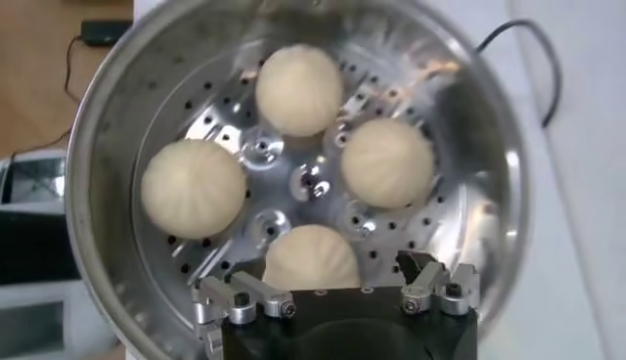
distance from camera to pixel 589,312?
17.5 inches
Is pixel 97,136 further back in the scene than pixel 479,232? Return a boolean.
false
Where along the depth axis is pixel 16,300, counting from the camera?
30.9 inches
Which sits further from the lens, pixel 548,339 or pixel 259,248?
pixel 548,339
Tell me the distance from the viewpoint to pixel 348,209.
10.7 inches
